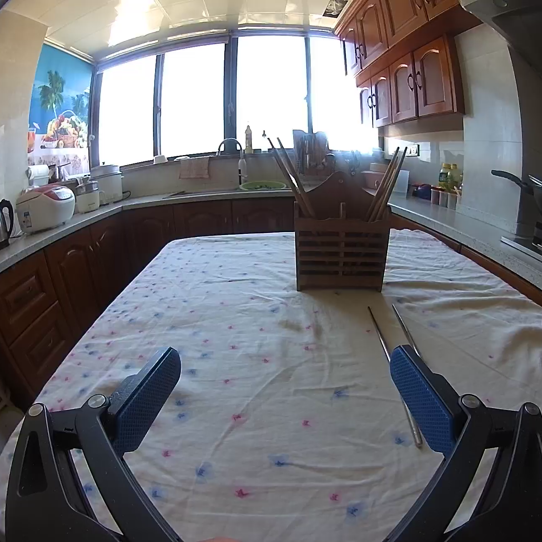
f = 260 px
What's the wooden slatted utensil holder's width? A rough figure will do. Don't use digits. fourteen centimetres
